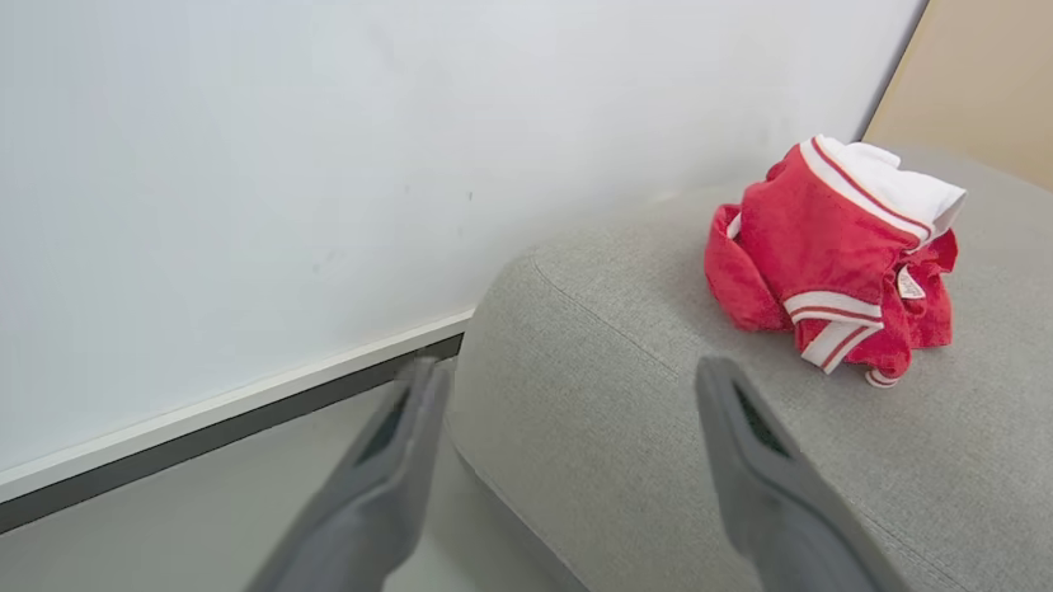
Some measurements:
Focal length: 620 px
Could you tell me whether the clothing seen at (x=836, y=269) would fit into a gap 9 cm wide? No.
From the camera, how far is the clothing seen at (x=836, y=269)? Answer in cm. 39.7 cm.
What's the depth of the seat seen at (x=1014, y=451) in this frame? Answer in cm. 41.6 cm.
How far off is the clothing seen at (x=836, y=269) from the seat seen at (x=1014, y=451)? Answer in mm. 182 mm.
